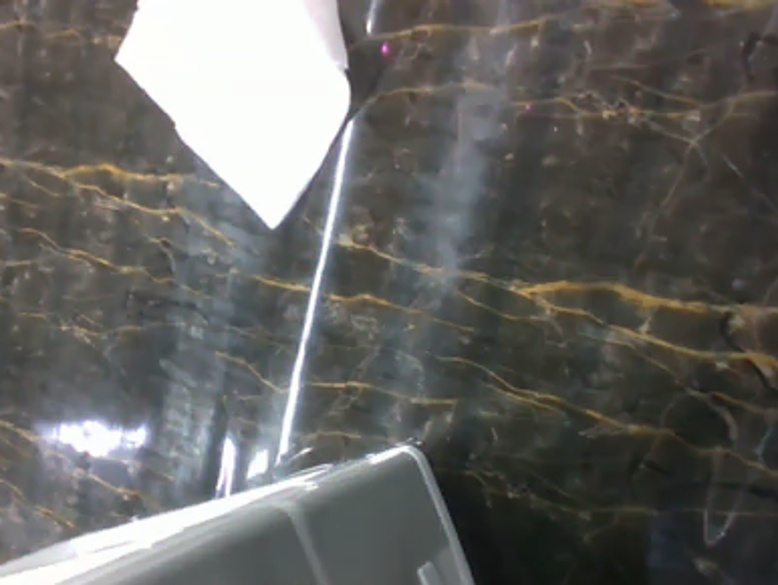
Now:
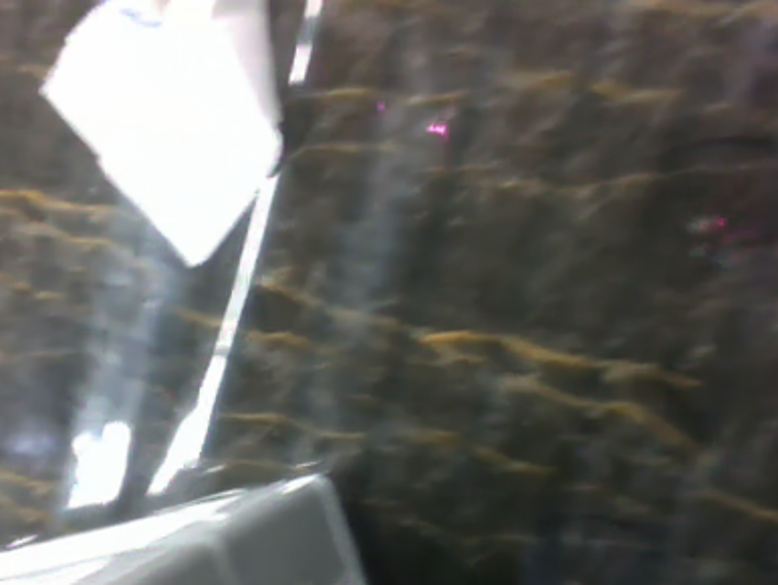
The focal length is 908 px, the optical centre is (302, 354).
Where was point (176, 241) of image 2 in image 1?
[252, 204]
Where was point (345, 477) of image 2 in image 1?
[442, 446]
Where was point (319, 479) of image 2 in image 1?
[409, 450]
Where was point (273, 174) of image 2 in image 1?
[347, 123]
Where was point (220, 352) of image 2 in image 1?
[303, 318]
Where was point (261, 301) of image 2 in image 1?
[341, 262]
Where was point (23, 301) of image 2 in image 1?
[107, 277]
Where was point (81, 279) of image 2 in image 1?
[162, 251]
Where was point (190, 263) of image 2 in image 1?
[268, 226]
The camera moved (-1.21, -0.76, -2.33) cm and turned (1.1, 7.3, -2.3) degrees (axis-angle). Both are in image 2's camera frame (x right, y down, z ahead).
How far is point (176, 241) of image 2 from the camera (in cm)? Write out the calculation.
In image 1: (252, 204)
Lens distortion: small
With the camera's turn undone = (252, 204) rotated by (-1.1, -7.3, 2.3) degrees = (141, 216)
Shift in x = 141 - 176 = -35 px
Pixels from centre = 141 - 302 = -161 px
Depth = (focal length * move right - pixels from centre * move ahead) / shift = (908 * (-1.21) - (-161) * (-2.33)) / (-35) = (-1098.68 - 375.13) / (-35) = -1473.81 / (-35) = 42.1 cm
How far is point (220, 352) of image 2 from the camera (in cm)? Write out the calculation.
In image 1: (303, 318)
Lens distortion: small
With the camera's turn undone = (303, 318) rotated by (-1.1, -7.3, 2.3) degrees = (188, 333)
Shift in x = 188 - 220 = -32 px
Pixels from centre = 188 - 302 = -114 px
Depth = (focal length * move right - pixels from centre * move ahead) / shift = (908 * (-1.21) - (-114) * (-2.33)) / (-32) = (-1098.68 - 265.62) / (-32) = -1364.3 / (-32) = 42.6 cm
